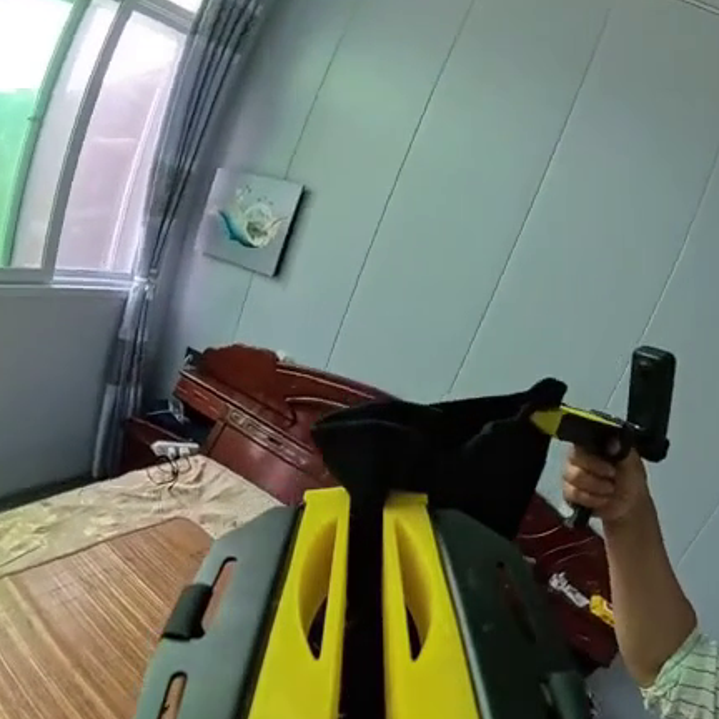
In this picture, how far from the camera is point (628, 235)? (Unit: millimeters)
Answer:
Depth: 1874 millimeters.
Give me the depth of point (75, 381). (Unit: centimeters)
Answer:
Its depth is about 255.2 centimeters.
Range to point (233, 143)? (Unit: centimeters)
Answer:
Estimated at 281.8 centimeters.
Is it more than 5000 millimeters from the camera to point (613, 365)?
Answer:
nope
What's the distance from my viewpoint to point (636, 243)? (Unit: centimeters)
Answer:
Roughly 185.6 centimeters.
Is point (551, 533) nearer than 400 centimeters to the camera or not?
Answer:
yep
